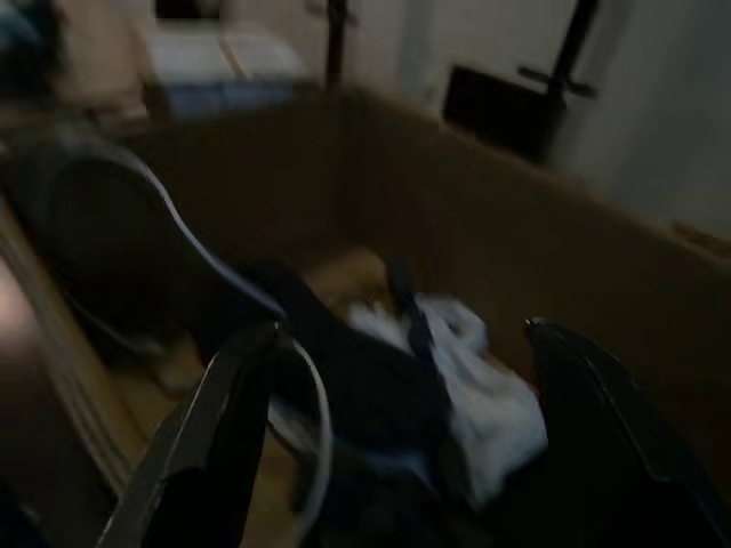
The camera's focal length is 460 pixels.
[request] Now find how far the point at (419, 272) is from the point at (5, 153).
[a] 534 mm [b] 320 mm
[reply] b
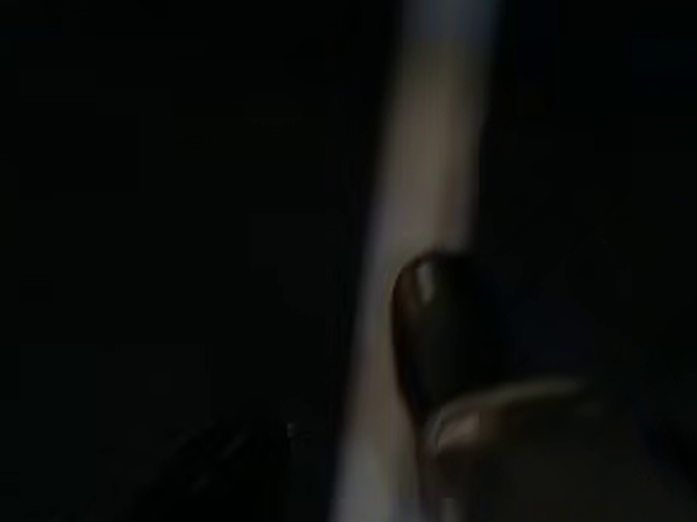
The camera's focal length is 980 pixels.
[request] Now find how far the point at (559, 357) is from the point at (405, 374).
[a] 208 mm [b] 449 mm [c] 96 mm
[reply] c
